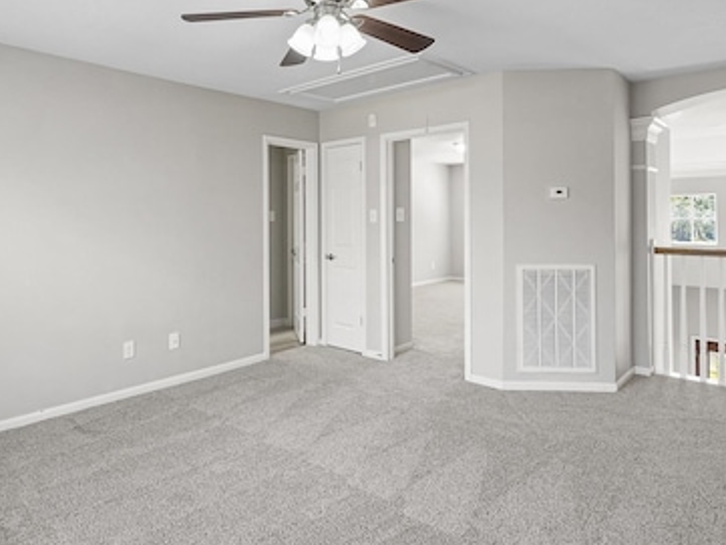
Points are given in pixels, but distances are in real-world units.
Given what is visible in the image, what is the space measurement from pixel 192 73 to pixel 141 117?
0.51 m

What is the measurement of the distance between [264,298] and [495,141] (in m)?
2.46

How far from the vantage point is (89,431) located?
338cm

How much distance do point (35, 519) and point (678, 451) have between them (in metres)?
3.37

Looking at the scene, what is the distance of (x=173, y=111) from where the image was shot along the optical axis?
412 centimetres

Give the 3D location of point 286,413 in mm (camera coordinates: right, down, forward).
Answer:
(-544, 947, 3786)

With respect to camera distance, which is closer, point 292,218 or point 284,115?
point 284,115

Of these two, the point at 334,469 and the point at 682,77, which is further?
the point at 682,77

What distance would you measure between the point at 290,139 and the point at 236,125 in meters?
0.68

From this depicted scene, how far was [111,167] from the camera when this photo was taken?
148 inches

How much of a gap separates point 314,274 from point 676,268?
5995mm

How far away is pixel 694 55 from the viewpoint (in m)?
3.85

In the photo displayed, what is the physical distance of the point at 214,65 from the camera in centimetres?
370

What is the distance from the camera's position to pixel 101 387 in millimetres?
3849

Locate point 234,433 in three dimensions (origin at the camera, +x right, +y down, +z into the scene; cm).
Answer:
(-82, 99, 343)

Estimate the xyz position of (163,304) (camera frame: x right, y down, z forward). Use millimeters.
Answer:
(-1596, 244, 4208)

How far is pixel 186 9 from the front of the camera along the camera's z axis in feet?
8.76

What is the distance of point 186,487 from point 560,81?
376cm

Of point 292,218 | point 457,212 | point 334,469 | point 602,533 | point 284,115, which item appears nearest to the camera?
point 602,533

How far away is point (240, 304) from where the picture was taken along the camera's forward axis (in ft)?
15.9

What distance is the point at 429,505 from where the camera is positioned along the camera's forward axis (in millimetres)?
2685

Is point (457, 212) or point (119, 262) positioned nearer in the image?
point (119, 262)

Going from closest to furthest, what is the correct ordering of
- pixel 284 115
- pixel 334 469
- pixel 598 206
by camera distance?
1. pixel 334 469
2. pixel 598 206
3. pixel 284 115
